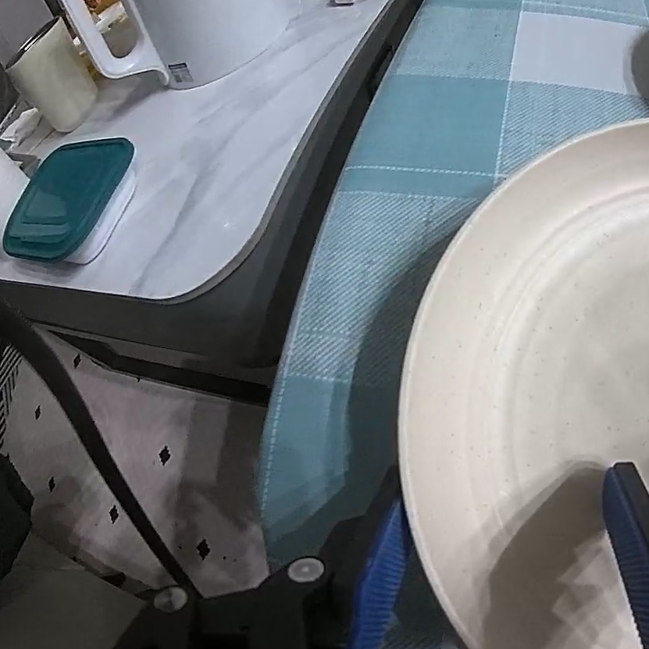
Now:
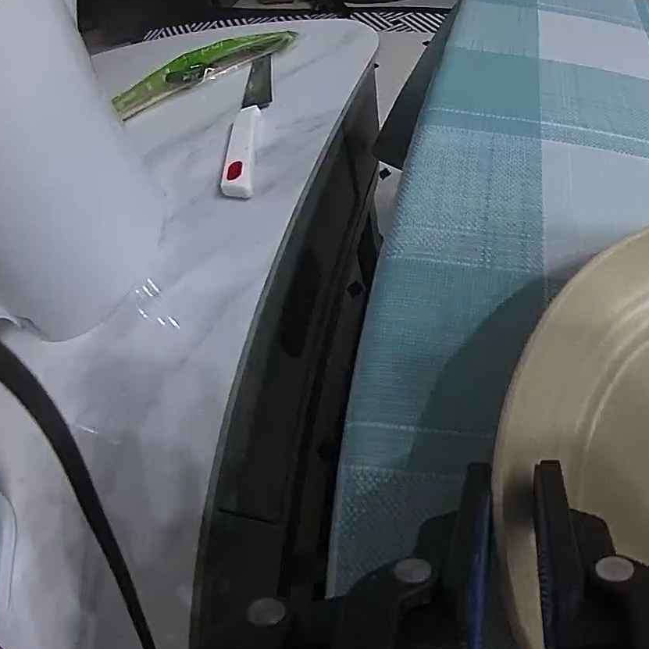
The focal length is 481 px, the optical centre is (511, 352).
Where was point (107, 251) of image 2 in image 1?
[255, 20]
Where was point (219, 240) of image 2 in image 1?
[332, 22]
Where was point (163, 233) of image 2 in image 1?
[290, 25]
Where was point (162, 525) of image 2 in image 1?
[271, 143]
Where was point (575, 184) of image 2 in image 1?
out of view
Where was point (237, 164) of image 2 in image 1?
out of view
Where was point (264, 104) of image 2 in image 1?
out of view
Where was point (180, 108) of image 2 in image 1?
out of view
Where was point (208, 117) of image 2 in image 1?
out of view
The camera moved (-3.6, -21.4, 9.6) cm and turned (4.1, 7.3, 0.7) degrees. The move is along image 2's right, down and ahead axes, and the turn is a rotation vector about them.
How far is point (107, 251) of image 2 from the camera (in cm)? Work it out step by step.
In image 1: (255, 20)
Lens distortion: too large to triangulate
Depth ≈ 20.0 cm
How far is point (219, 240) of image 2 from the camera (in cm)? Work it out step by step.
In image 1: (332, 22)
Lens distortion: too large to triangulate
Depth ≈ 25.0 cm
